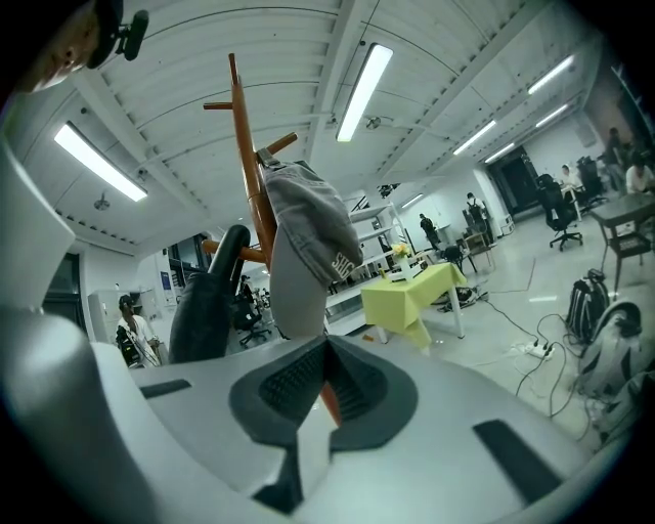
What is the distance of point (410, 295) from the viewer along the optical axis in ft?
3.290

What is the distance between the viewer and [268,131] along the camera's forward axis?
1.450 metres

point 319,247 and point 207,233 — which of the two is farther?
point 207,233

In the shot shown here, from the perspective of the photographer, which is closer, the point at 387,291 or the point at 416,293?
the point at 416,293

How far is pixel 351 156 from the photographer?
2.445 m

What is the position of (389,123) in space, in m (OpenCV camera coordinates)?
(0.795, -1.784, 1.553)

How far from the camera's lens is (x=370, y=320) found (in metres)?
1.612

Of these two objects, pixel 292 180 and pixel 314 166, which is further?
pixel 314 166

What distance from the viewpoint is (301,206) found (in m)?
0.158

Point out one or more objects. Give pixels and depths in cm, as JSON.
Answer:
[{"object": "rack", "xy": [247, 144], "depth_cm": 20.8}, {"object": "garment", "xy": [308, 236], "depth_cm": 16.0}]

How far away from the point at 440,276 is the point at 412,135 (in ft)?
8.695

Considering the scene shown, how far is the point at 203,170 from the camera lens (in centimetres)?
151.1

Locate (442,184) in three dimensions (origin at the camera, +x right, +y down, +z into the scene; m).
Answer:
(3.565, -2.350, 3.911)

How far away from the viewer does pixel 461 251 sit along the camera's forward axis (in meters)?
2.248

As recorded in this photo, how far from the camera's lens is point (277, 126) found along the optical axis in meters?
1.429

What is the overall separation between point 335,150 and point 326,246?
267.4cm

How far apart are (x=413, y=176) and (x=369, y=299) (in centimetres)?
384.9

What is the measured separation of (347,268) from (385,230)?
279.5cm
